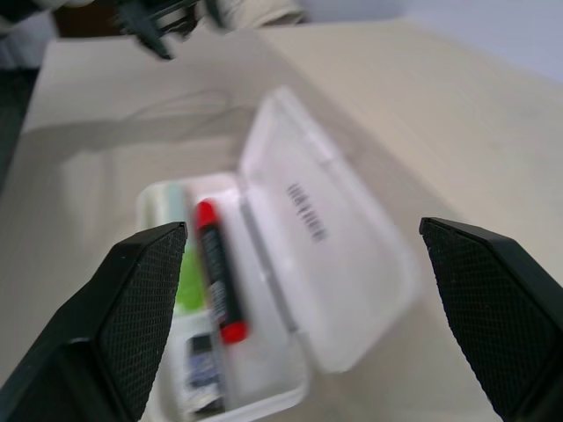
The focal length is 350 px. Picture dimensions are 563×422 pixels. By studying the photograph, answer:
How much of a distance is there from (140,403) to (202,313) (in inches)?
6.90

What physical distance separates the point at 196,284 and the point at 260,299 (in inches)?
1.93

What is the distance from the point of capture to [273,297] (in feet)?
0.803

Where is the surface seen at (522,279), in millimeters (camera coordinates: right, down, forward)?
(46, 13, 64)

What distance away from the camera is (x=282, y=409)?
0.617 feet

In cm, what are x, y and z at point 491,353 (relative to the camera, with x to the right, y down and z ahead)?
(4.4, 2.9, 7.0)

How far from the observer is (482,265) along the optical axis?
2.87 inches

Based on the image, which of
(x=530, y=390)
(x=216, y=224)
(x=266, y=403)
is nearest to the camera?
(x=530, y=390)

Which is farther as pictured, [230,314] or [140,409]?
[230,314]

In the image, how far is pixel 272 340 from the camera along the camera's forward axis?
22.0 centimetres

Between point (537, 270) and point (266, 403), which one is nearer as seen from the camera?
point (537, 270)

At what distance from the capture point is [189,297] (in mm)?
248

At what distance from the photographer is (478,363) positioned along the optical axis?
74 millimetres

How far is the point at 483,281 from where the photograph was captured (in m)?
0.073

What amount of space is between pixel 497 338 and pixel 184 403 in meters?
0.178

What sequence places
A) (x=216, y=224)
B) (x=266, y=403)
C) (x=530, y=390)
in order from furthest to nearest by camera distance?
(x=216, y=224), (x=266, y=403), (x=530, y=390)

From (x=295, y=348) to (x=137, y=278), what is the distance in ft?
0.548

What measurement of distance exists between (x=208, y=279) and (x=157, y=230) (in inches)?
6.69

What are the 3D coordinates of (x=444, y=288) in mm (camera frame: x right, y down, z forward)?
(43, 20, 89)

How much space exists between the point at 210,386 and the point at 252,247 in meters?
0.110

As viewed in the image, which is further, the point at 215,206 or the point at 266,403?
the point at 215,206

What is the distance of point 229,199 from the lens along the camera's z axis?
32.6 cm

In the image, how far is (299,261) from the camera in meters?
0.257
